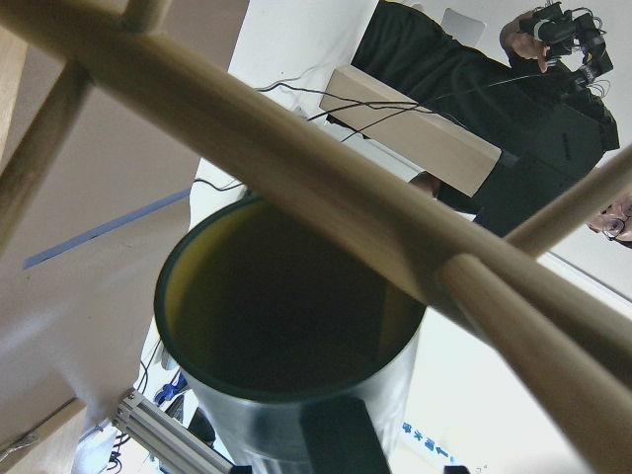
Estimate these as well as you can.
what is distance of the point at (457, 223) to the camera approx. 11.2 cm
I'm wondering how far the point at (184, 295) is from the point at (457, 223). approx. 9.4 cm
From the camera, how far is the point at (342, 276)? approx. 18.7 cm
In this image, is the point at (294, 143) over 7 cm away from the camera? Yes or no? yes
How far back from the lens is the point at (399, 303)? approx. 17.0 cm
